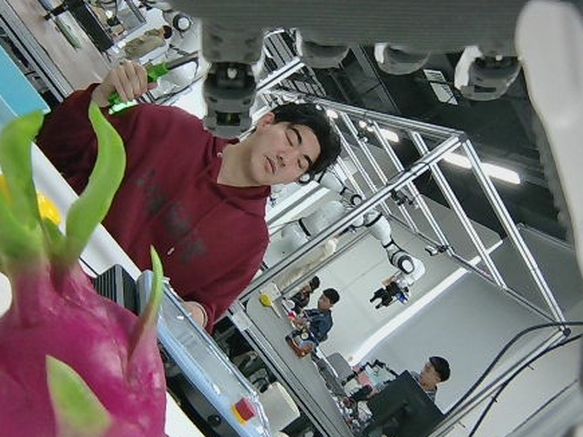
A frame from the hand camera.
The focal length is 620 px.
whether the spot at (117, 322) is farther from the viewer than the spot at (207, 192)
Answer:
no
Which one is less deep in the scene, the spot at (192, 243) or the spot at (223, 424)?
Answer:
the spot at (223, 424)
Would you say the spot at (28, 373) or the spot at (247, 115) is farther from the camera?
Answer:
the spot at (28, 373)
Tell me the distance from the viewpoint to the spot at (221, 91).
Answer:
roughly 186 mm
If I drew a straight line from the spot at (223, 424) to the spot at (117, 322), how long would it be?
Answer:
roughly 503 mm
Next, the distance between the spot at (192, 243) and the spot at (207, 192).
Answer:
roughly 126 mm
